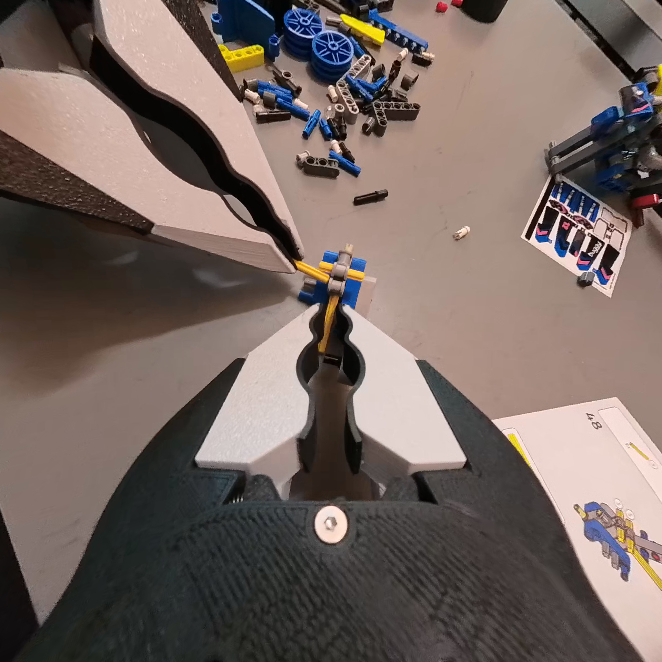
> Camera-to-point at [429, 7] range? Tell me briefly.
The point at [429, 7] sits about 26 cm away.
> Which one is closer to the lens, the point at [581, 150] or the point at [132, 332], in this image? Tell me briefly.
The point at [132, 332], by the look of it.
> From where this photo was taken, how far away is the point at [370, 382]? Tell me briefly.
It's roughly 9 cm from the lens.
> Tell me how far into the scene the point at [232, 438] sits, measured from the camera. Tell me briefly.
The camera is 7 cm from the point at [232, 438].
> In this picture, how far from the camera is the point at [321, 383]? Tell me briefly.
15 cm, roughly.
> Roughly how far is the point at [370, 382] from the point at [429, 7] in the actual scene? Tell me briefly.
Somewhere around 38 cm.
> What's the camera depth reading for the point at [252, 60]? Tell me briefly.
It's about 20 cm away.
